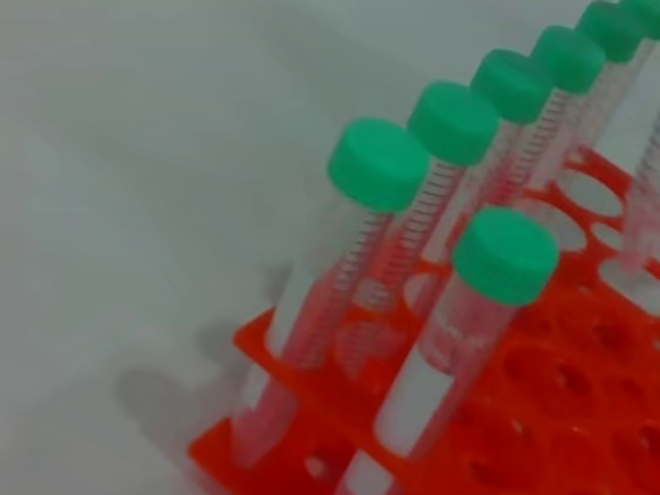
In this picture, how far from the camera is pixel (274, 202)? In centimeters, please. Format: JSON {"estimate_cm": 40}
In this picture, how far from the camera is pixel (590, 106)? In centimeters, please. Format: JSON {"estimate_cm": 36}
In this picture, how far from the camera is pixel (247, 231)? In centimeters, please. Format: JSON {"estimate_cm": 38}
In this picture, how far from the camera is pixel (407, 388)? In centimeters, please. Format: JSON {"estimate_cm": 24}
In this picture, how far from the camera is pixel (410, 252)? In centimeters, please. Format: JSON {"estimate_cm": 28}
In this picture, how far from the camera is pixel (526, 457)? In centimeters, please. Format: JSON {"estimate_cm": 28}
